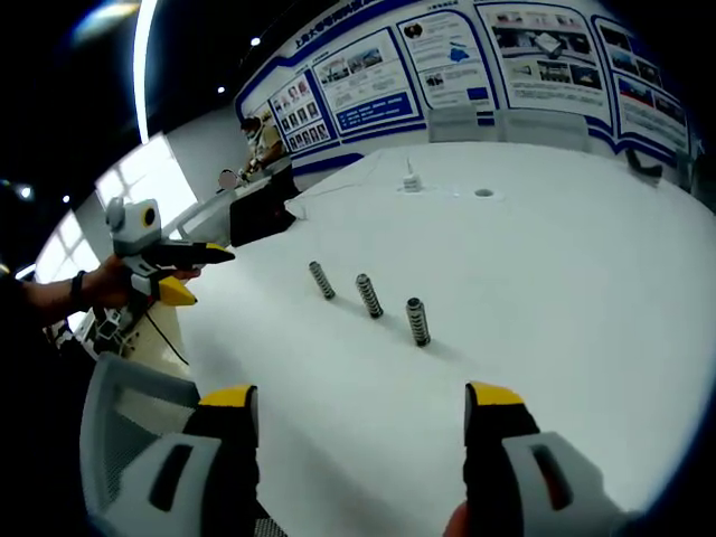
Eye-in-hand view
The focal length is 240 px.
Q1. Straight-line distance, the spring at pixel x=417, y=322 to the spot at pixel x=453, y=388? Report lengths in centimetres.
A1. Close to 6.8 cm.

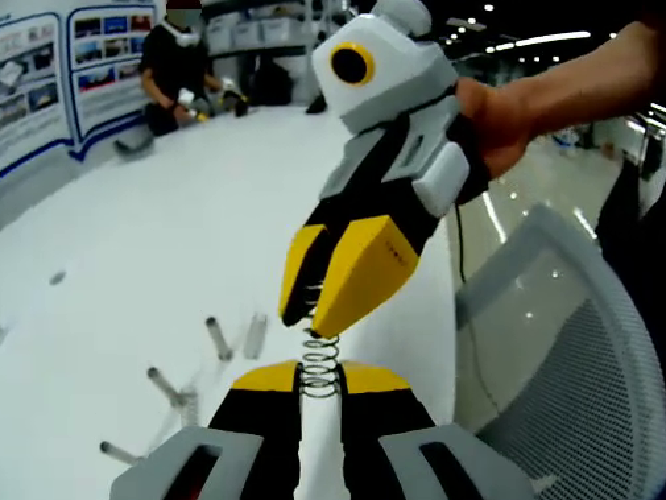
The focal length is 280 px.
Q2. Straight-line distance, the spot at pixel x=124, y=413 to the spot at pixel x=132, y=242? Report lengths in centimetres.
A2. Close to 32.1 cm.

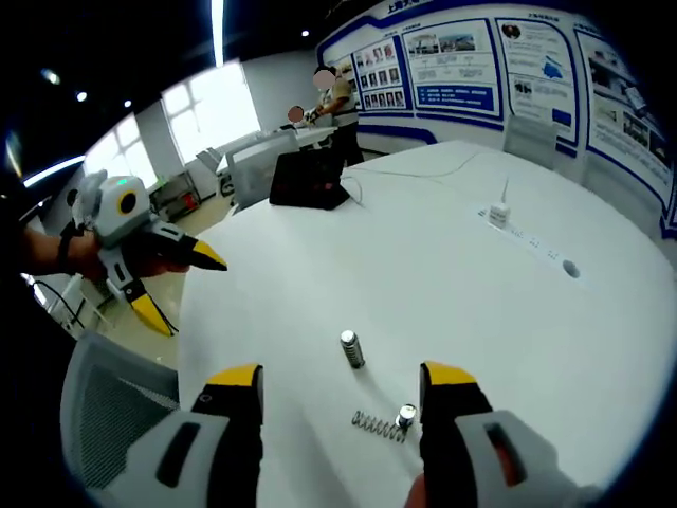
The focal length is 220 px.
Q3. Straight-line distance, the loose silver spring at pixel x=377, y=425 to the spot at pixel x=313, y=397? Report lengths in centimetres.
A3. Close to 7.0 cm.

